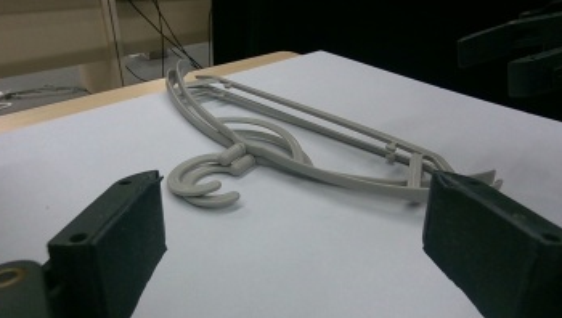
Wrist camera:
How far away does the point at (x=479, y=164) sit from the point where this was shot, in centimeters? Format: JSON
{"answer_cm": 38.6}
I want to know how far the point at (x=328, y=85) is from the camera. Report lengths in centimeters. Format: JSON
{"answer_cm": 55.2}
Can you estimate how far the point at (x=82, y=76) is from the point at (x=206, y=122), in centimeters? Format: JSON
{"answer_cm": 204.2}
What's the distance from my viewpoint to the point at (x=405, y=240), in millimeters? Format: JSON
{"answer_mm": 279}
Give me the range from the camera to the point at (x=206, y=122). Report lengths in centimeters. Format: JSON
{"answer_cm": 39.3}
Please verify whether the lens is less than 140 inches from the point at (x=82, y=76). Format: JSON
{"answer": true}
